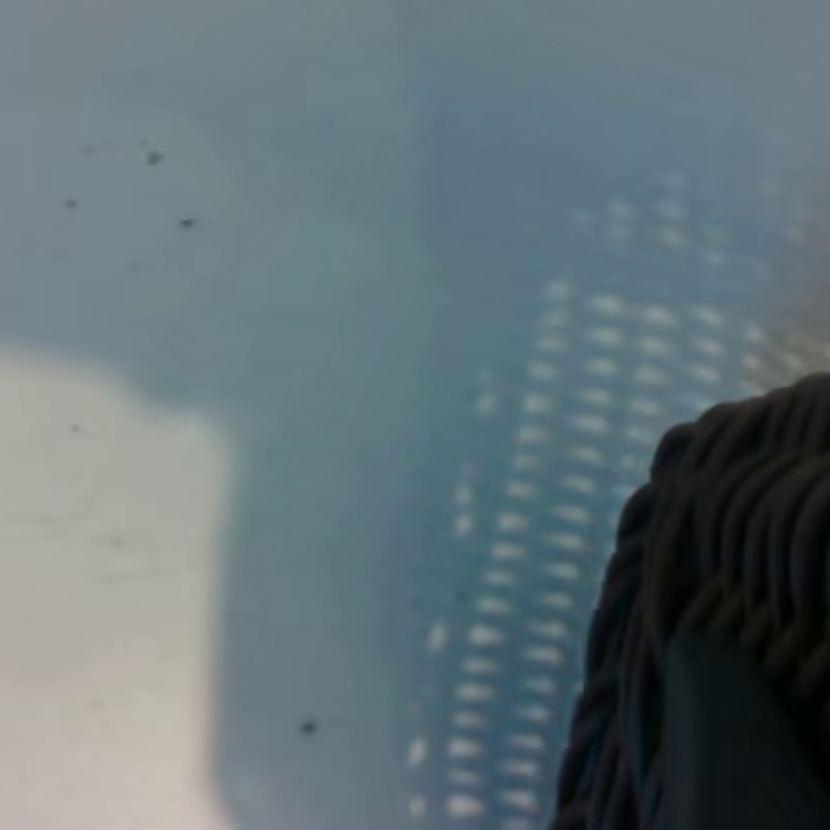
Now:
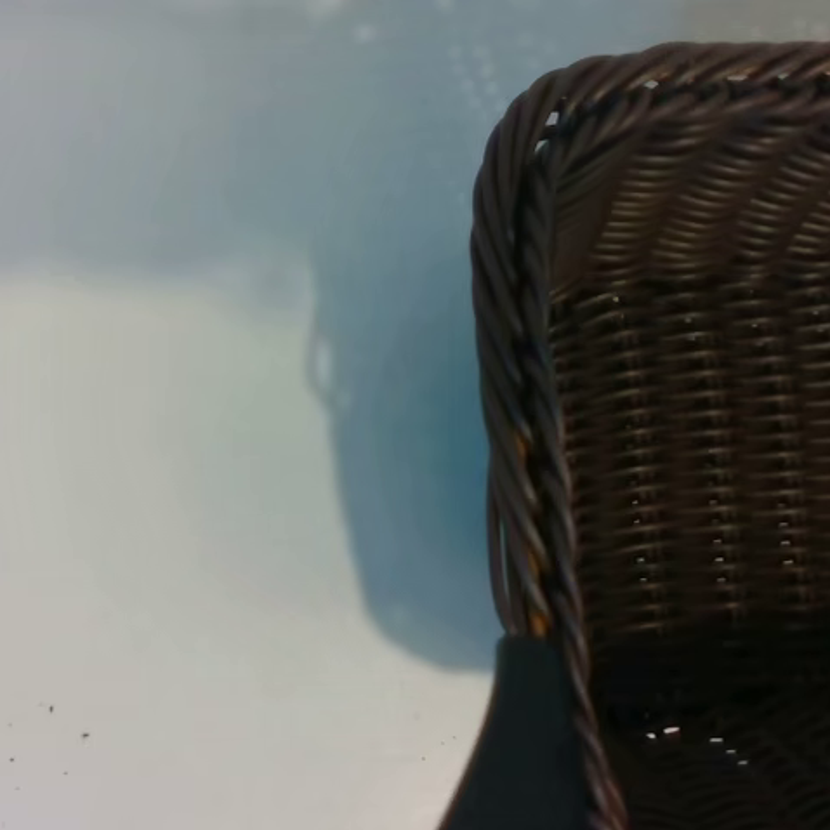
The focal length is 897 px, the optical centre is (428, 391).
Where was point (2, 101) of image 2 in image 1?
out of view
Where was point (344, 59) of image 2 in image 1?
out of view
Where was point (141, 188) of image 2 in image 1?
out of view
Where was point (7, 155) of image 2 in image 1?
out of view
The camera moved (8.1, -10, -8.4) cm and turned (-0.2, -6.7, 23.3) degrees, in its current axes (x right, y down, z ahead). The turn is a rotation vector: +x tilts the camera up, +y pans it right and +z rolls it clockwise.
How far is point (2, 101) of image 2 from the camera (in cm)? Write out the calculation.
Same point in image 1: out of view, so can't triangulate
Depth by eye ≈ 40.3 cm
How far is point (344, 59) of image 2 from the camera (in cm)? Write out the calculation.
Same point in image 1: out of view, so can't triangulate
Depth by eye ≈ 43.7 cm
